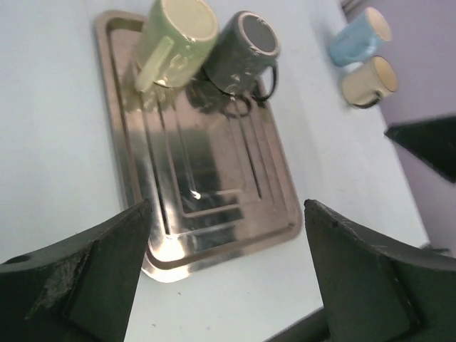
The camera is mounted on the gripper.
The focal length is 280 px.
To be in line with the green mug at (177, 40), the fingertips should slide 5.6cm to the left.
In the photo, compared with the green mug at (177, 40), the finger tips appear lower.
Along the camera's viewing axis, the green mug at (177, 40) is 31.1cm out.
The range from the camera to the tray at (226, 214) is 37.4cm.
